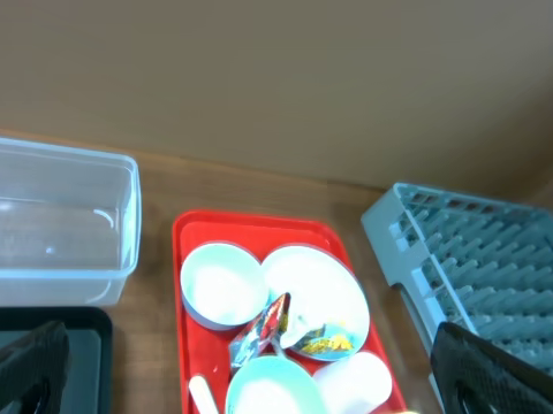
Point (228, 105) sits 60 centimetres from the camera.
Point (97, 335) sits 41 centimetres from the camera.
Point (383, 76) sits 62 centimetres from the camera.
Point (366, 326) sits 56 centimetres from the camera.
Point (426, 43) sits 59 centimetres from the camera.
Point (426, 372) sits 58 centimetres from the camera.
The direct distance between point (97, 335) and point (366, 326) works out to 37 centimetres.
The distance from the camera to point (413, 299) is 62 centimetres.
